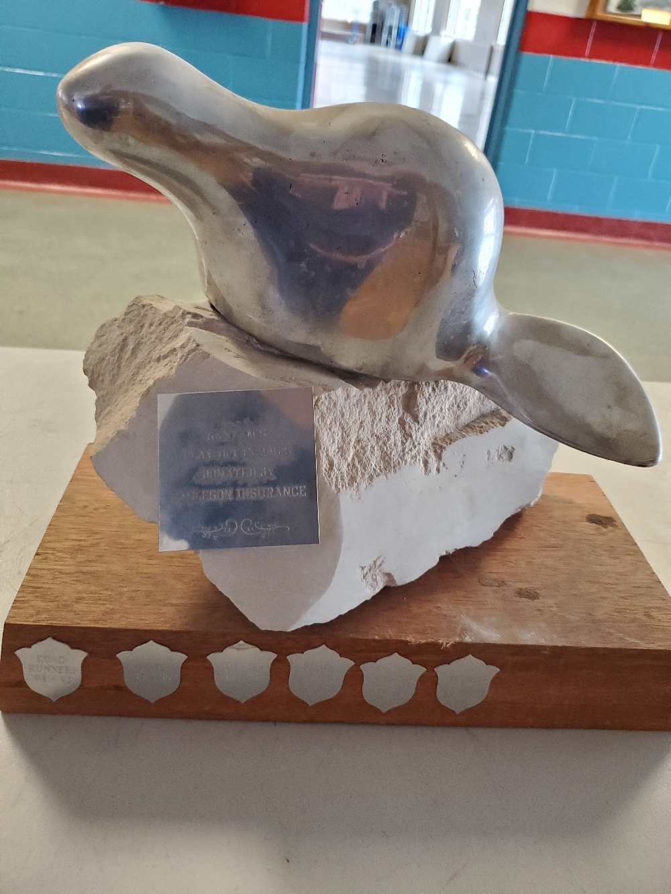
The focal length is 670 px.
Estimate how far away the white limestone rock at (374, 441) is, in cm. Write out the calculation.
Edges: (84, 356), (538, 497)
True size ~ 23.8 cm
Apparent size = sqrt((538 - 84)**2 + (497 - 356)**2) = 475 px
Distance from the camera = focal length * true size / apparent size = 670 * 23.8 / 475 = 33.6 cm
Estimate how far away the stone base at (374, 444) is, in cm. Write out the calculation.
Edges: (85, 352), (541, 492)
True size ~ 23.9 cm
Apparent size = sqrt((541 - 85)**2 + (492 - 352)**2) = 477 px
Distance from the camera = focal length * true size / apparent size = 670 * 23.9 / 477 = 33.6 cm
